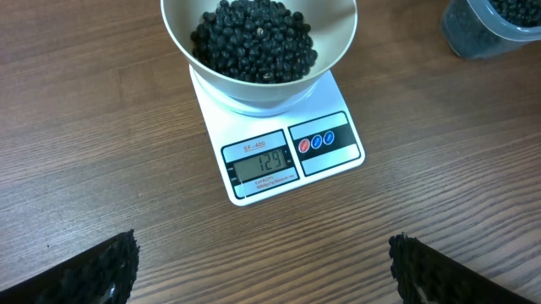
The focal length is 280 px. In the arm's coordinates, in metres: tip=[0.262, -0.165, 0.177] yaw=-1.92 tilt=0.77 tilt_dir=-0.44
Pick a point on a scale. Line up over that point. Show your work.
Scale: pixel (286, 143)
Going straight down, the gripper lands at: (253, 243)
Error right in the picture ~ 0.031 m
Error up in the picture ~ 0.100 m
Picture right, in the arm's axes = (cos(yaw), sin(yaw)) = (cos(-1.92), sin(-1.92)) = (-0.342, -0.940)
Picture up, in the arm's axes = (-sin(yaw), cos(yaw)) = (0.940, -0.342)
Move = error right * picture right + error up * picture up = 0.031 * (-0.342, -0.940) + 0.100 * (0.940, -0.342) = (0.083, -0.063) m
Goal = tip + move = (0.262, -0.165) + (0.083, -0.063) = (0.345, -0.228) m
Distance to move = sqrt(0.083**2 + (-0.063)**2) = 0.104 m
Lined up before the move (within 0.02 m)? 0.104 >= 0.02, so no
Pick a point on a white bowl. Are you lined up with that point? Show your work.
White bowl: pixel (331, 17)
Going straight down, the gripper lands at: (253, 243)
Error right in the picture ~ 0.071 m
Error up in the picture ~ 0.218 m
Picture right, in the arm's axes = (cos(yaw), sin(yaw)) = (cos(-1.92), sin(-1.92)) = (-0.342, -0.940)
Picture up, in the arm's axes = (-sin(yaw), cos(yaw)) = (0.940, -0.342)
Move = error right * picture right + error up * picture up = 0.071 * (-0.342, -0.940) + 0.218 * (0.940, -0.342) = (0.181, -0.141) m
Goal = tip + move = (0.262, -0.165) + (0.181, -0.141) = (0.443, -0.306) m
Distance to move = sqrt(0.181**2 + (-0.141)**2) = 0.229 m
Lined up (within 0.02 m)? 0.229 >= 0.02, so no
